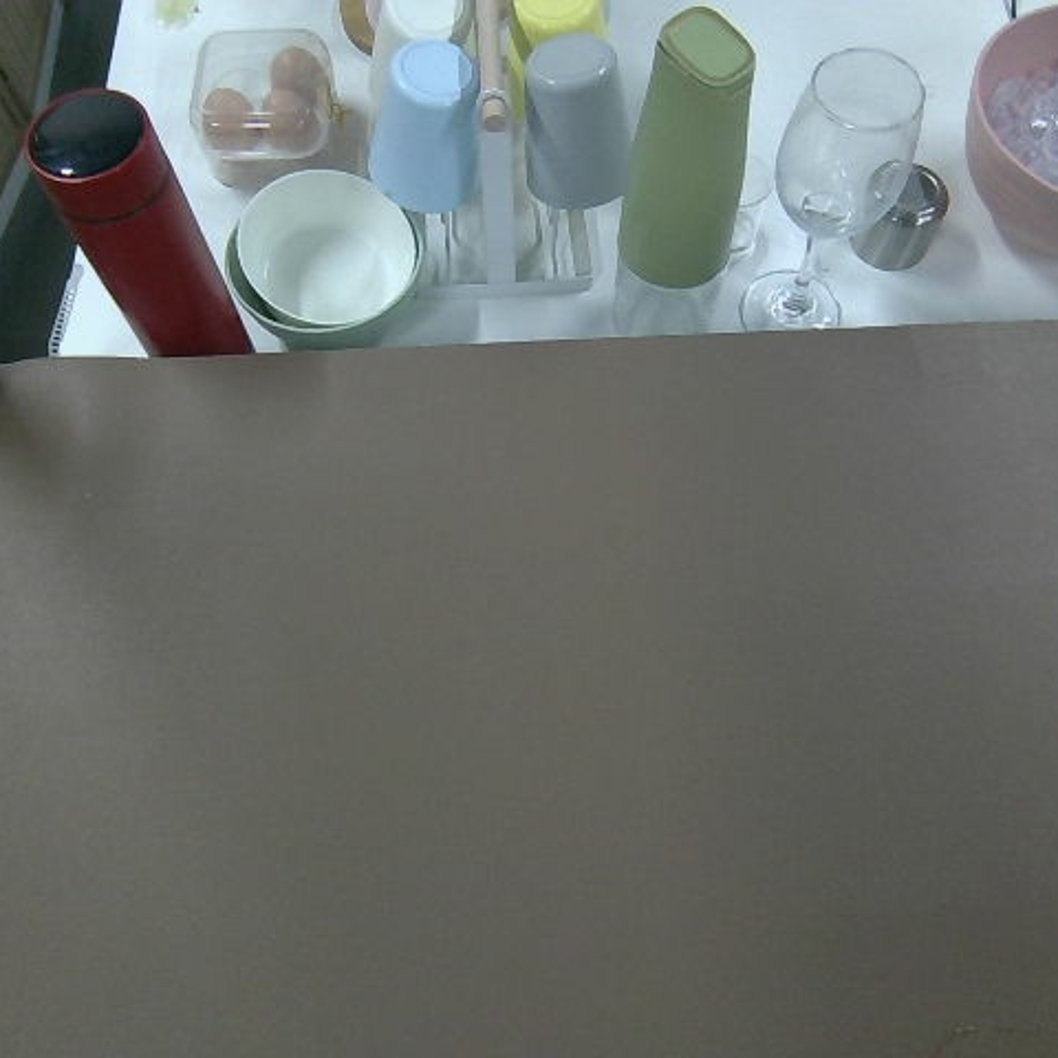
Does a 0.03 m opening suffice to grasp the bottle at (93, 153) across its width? No
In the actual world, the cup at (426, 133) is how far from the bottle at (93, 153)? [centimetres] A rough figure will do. 20 cm
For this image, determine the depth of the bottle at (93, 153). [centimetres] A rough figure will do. 52 cm
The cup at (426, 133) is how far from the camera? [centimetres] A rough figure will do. 62 cm
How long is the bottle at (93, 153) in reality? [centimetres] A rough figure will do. 16 cm
